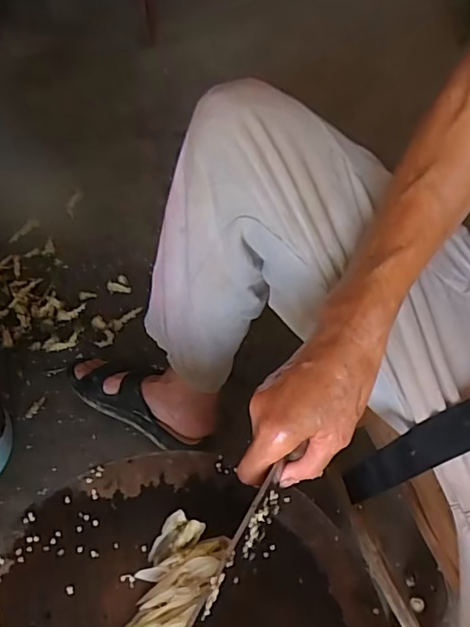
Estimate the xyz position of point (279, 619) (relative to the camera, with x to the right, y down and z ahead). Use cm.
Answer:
(3.7, 25.5, 38.2)

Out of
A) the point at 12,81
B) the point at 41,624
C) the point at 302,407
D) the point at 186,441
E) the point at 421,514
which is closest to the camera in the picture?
the point at 302,407

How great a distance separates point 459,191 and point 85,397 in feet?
1.905

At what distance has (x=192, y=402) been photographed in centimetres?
71.8

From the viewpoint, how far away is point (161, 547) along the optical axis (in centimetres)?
40.4

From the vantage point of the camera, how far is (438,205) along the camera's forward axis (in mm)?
342

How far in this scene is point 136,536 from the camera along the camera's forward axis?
0.412 metres

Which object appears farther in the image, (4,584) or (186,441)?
(186,441)

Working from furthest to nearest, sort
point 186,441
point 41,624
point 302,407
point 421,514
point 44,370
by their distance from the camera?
point 44,370
point 186,441
point 421,514
point 41,624
point 302,407

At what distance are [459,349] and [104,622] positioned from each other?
0.351 m

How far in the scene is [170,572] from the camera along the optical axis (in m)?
0.389

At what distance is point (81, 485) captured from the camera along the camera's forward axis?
17.07 inches

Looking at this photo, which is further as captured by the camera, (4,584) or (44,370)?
(44,370)

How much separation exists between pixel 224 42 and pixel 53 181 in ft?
1.813

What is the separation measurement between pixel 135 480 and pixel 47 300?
1.783 ft

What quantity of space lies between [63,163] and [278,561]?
1.269 m

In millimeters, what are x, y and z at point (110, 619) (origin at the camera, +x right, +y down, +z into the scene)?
(-101, 249, 372)

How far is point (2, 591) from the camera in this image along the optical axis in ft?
1.245

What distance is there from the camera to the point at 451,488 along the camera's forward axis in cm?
34.5

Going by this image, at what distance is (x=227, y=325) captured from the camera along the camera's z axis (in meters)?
0.601

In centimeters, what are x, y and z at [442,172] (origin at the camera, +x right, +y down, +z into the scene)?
(12.9, -8.3, 33.9)

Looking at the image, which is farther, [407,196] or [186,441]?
[186,441]

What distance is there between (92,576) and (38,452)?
39.7 centimetres
